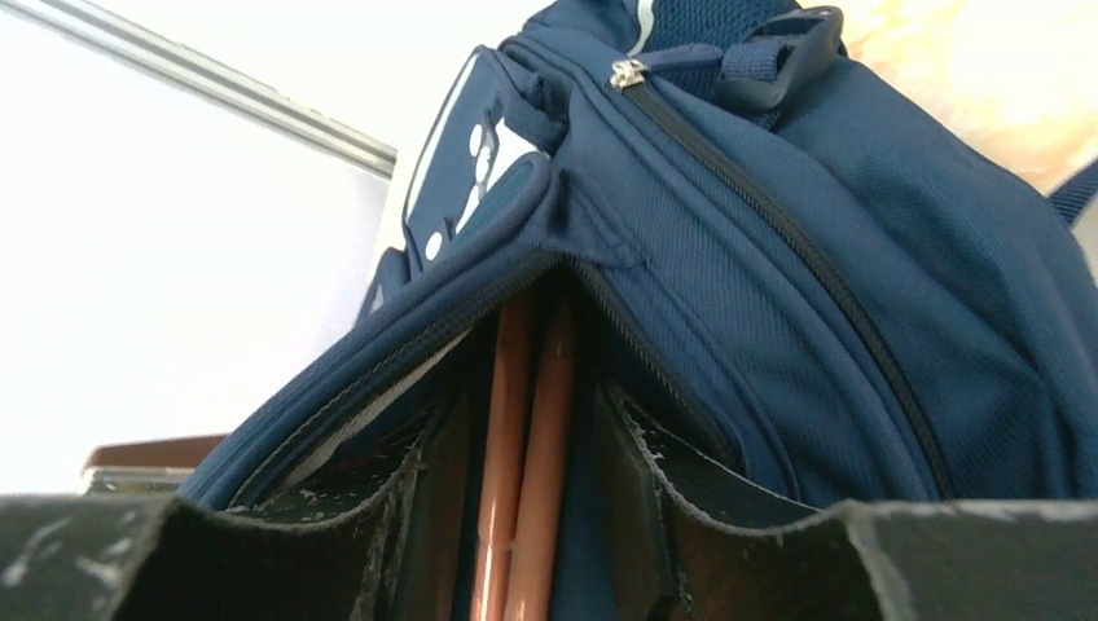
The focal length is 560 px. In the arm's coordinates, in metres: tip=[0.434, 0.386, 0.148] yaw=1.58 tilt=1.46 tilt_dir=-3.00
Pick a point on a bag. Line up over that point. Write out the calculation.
Bag: pixel (803, 259)
Spot straight below the gripper: (534, 391)
Gap right in the picture ≈ 0.070 m
Gap up in the picture ≈ 0.010 m
Picture right, in the arm's axes = (cos(yaw), sin(yaw)) = (cos(1.58), sin(1.58)) = (-0.009, 1.000)
Picture up, in the arm's axes = (-sin(yaw), cos(yaw)) = (-1.000, -0.009)
Move = gap right · picture right + gap up · picture up = 0.070 · (-0.009, 1.000) + 0.010 · (-1.000, -0.009) = (-0.011, 0.070) m
New position = tip + move = (0.434, 0.386) + (-0.011, 0.070) = (0.423, 0.456) m
Length of the move = √((-0.011)² + 0.070²) = 0.071 m
Lined up already (within 0.02 m)? 0.071 ≥ 0.02, so no
